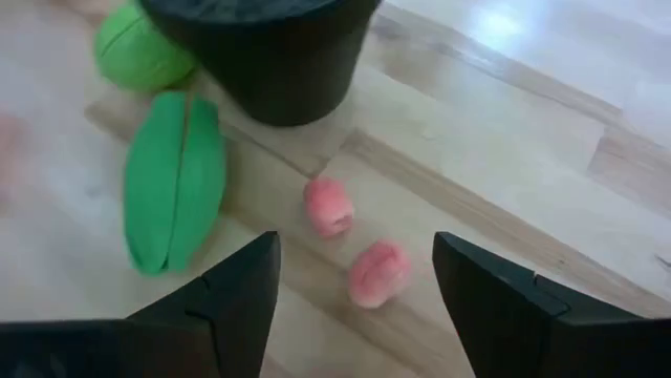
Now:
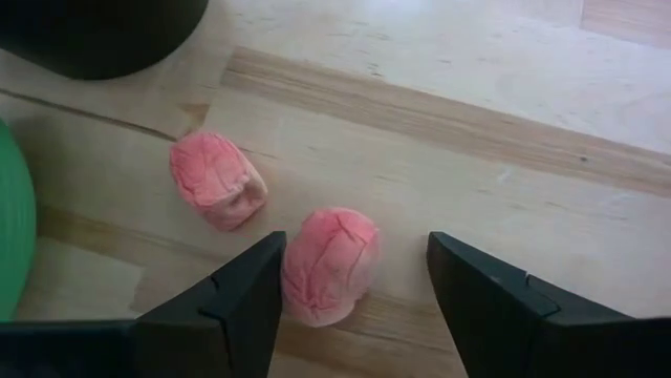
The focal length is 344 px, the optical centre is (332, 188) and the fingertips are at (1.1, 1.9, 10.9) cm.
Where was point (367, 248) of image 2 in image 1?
[406, 270]
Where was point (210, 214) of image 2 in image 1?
[319, 227]
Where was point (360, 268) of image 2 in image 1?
[399, 279]
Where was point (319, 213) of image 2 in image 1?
[380, 242]
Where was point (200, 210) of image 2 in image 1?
[314, 223]
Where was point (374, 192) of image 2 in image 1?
[417, 241]
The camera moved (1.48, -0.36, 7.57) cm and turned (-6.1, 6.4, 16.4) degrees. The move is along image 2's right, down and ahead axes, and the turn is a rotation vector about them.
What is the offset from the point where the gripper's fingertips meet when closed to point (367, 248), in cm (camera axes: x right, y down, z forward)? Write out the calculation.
Match in image 1: (406, 270)
Lens distortion: small
With the camera's turn undone = (406, 270) rotated by (6.1, -6.4, -16.4) degrees = (380, 213)
Parallax in y = 213 - 248 = -35 px
Pixels from centre = 213 - 188 = 25 px
Depth = (focal length · move down - pixels from centre · move ahead) / parallax = (344 · (-0.36) - 25 · 7.57) / (-35) = (-123.84 - 189.25) / (-35) = -313.09 / (-35) = 8.9 cm
Right of the camera = (x - centre x) · depth / focal length = (367 - 332) · 8.9 / 344 = 0.9 cm
Down from the camera = (y - centre y) · depth / focal length = (248 - 188) · 8.9 / 344 = 1.6 cm
From the fingertips = (right, down, depth) - fingertips = (0.9, 1.6, 8.9) - (1.1, 1.9, 10.9) = (-0.2, -0.3, -2.0) cm
If I closed now, would that point be between the fingertips? yes
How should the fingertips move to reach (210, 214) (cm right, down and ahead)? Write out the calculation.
Match in image 1: (319, 227)
Lens distortion: small
With the camera's turn undone = (319, 227) rotated by (6.1, -6.4, -16.4) degrees = (287, 198)
Parallax in x = 287 - 210 = 77 px
Pixels from centre = 287 - 332 = -45 px
Depth = (focal length · move right - pixels from centre · move ahead) / parallax = (344 · 1.48 - (-45) · 7.57) / 77 = (509.12 - (-340.65)) / 77 = 849.77 / 77 = 11.0 cm
Right of the camera = (x - centre x) · depth / focal length = (210 - 332) · 11.0 / 344 = -3.9 cm
Down from the camera = (y - centre y) · depth / focal length = (214 - 188) · 11.0 / 344 = 0.8 cm
From the fingertips = (right, down, depth) - fingertips = (-3.9, 0.8, 11.0) - (1.1, 1.9, 10.9) = (-5.0, -1.1, 0.1) cm
If I closed now, would that point be between the fingertips? no
